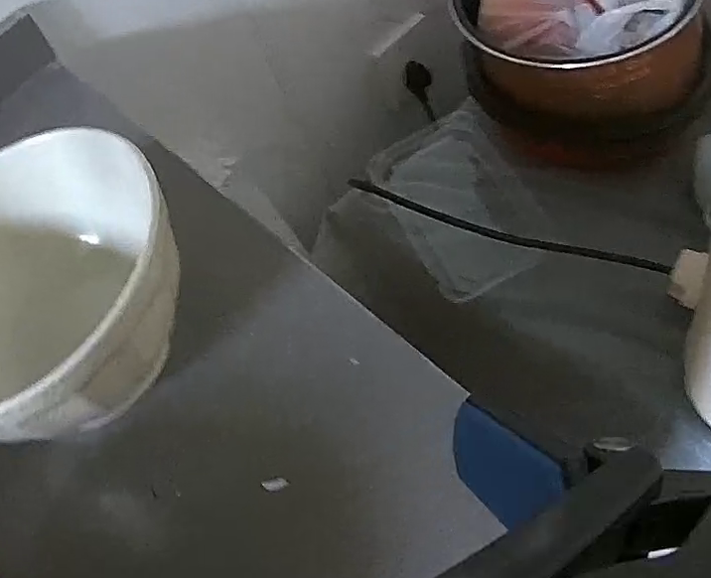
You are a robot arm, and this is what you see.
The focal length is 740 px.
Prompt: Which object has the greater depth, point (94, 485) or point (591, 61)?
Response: point (591, 61)

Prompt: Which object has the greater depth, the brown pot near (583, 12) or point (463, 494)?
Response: brown pot near (583, 12)

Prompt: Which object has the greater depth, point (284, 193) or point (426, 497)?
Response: point (284, 193)

